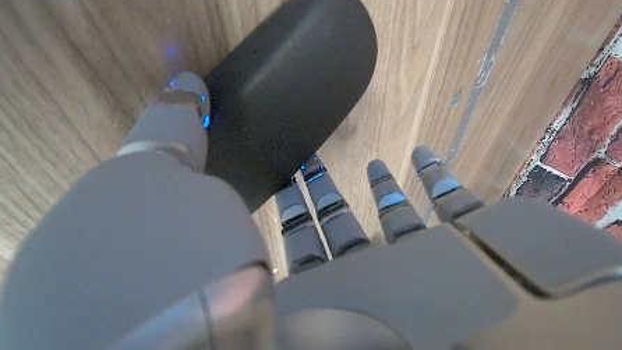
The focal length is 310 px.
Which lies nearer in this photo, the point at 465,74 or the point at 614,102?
the point at 465,74

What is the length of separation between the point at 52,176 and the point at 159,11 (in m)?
0.083

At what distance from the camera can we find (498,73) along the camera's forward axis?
302 millimetres

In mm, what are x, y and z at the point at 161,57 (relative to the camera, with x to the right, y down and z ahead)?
(-64, -46, 135)

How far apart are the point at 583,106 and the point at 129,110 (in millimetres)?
589

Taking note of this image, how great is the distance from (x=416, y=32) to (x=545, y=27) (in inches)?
7.31

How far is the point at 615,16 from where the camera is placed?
370 millimetres

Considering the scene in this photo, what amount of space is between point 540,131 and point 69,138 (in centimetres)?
60.1

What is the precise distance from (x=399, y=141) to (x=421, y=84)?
0.174 ft

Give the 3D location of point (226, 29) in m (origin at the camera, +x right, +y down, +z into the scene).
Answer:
(-0.038, -0.061, 0.142)

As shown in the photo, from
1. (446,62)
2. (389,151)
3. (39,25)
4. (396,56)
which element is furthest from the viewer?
(389,151)

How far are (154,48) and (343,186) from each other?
0.185m

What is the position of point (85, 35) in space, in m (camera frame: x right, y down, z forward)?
(-0.083, -0.048, 0.117)

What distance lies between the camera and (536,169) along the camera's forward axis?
0.555 metres

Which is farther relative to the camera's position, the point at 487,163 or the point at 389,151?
the point at 487,163

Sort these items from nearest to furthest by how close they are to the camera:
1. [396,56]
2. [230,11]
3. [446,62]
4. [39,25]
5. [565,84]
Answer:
[39,25] → [230,11] → [396,56] → [446,62] → [565,84]

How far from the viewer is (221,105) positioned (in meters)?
0.126

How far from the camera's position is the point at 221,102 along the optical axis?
0.126m

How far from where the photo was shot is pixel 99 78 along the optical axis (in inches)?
5.01

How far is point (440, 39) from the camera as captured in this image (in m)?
0.225

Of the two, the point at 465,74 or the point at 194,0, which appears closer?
the point at 194,0

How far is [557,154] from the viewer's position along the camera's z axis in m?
0.518

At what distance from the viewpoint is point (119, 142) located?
0.148 metres
